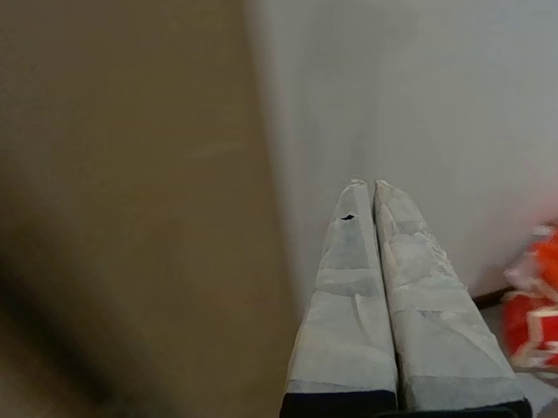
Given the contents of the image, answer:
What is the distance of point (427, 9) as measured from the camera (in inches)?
19.36

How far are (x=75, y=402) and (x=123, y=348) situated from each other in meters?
0.07

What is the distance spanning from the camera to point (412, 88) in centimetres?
55.8

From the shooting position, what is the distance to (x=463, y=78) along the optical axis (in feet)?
1.85

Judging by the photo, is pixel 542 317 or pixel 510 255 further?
pixel 510 255

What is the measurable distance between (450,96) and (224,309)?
0.39 m

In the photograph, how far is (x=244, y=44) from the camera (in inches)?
17.41

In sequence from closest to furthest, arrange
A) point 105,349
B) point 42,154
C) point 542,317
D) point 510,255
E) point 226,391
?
1. point 42,154
2. point 105,349
3. point 226,391
4. point 542,317
5. point 510,255

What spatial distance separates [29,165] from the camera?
0.36 meters

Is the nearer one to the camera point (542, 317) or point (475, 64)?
point (475, 64)

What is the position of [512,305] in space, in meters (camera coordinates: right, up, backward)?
(0.507, -0.209, -0.926)

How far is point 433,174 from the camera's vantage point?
67.4cm

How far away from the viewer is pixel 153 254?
17.31 inches

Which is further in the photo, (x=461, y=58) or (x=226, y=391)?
(x=226, y=391)

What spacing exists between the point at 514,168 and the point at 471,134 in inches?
5.36

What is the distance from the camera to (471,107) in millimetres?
600

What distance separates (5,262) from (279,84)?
31.7 centimetres

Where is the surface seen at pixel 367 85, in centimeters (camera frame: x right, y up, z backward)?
(10.8, 14.9, -54.2)

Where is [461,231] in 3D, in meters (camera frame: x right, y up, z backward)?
(0.333, -0.041, -0.792)

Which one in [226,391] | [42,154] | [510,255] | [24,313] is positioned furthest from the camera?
[510,255]

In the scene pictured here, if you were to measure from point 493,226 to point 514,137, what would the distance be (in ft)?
0.69

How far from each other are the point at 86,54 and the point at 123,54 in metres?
0.03

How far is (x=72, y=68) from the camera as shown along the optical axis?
0.34 metres
